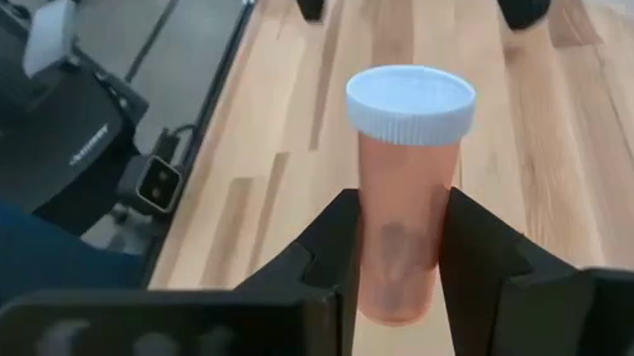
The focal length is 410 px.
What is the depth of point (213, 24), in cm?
61.2
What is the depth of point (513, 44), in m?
0.390
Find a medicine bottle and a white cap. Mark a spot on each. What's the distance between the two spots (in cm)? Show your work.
Medicine bottle: at (409, 186), depth ≈ 8.2 cm
White cap: at (410, 103), depth ≈ 7.4 cm
Gap in the image plane ≈ 1.6 cm
Depth gap = 8.2 - 7.4 = 0.8 cm
Total distance = √(gap in the image plane² + depth gap²) = √(1.6² + 0.8²) = 1.8 cm
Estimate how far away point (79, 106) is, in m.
1.049
